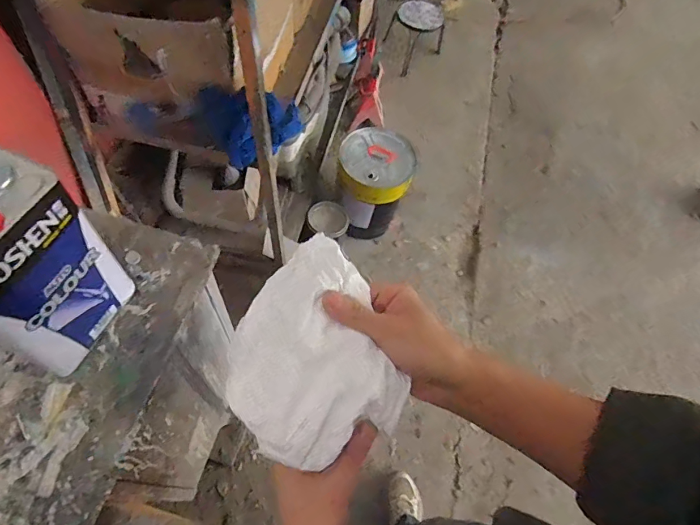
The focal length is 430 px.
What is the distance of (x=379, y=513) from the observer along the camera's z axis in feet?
4.30

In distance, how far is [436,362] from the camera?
0.33 meters

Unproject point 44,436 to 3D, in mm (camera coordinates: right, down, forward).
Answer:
(-404, 229, 533)

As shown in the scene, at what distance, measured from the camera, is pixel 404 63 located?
80.96 inches

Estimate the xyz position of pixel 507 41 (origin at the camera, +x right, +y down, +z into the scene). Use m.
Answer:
(0.792, -1.125, 2.284)

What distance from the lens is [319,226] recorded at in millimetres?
1567

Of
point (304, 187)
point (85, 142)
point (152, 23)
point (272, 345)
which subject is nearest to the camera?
point (272, 345)

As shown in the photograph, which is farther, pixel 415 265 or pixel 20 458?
pixel 415 265

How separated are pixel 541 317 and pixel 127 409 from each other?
4.874 ft

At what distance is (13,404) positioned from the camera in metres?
0.54

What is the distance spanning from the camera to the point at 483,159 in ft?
6.43

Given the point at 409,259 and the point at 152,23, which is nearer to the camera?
the point at 152,23

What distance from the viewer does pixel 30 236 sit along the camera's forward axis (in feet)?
1.37

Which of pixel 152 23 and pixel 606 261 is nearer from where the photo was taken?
pixel 152 23

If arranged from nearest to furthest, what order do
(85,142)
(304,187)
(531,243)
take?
1. (85,142)
2. (304,187)
3. (531,243)

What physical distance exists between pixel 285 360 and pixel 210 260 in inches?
16.18

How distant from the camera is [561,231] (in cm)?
176.5

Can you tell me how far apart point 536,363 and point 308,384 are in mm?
1429

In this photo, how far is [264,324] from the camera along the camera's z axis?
0.34m

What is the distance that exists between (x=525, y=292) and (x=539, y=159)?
63.2cm

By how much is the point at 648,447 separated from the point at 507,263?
4.942ft

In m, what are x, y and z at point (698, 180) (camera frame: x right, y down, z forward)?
(1.532, -0.359, 2.029)

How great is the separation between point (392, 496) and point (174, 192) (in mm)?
1103
